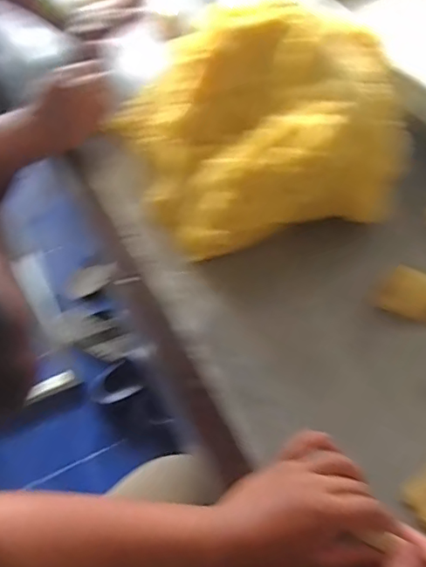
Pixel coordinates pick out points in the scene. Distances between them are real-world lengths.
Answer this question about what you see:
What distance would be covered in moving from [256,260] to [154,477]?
0.29 m

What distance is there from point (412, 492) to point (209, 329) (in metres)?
0.25

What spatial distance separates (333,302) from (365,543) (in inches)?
9.98

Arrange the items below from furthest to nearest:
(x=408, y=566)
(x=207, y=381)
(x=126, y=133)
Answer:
(x=126, y=133) → (x=207, y=381) → (x=408, y=566)

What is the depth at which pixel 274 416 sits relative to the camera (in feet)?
1.72

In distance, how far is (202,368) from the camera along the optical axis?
1.795 ft

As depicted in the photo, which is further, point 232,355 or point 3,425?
point 3,425

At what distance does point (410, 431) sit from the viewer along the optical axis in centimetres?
50.9

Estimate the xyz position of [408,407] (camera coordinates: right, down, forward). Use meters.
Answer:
(0.189, 0.123, 0.520)

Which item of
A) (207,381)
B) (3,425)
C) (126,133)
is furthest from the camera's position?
(3,425)

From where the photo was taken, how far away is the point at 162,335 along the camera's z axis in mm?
580

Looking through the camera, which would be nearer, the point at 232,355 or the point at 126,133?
the point at 232,355

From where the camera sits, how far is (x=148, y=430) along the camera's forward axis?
3.826ft

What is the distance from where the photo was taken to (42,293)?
1.25 meters

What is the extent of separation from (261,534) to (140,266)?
1.099ft

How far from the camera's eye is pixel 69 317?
4.217 ft

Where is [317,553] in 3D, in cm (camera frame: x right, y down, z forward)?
(8.1, 21.2, 40.7)

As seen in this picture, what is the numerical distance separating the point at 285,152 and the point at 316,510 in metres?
0.32

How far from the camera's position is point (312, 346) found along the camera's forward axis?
1.825 feet

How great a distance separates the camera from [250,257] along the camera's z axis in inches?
24.55

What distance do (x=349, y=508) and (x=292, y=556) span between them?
0.192ft

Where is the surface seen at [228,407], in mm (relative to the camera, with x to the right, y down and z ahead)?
(15, 126, 530)
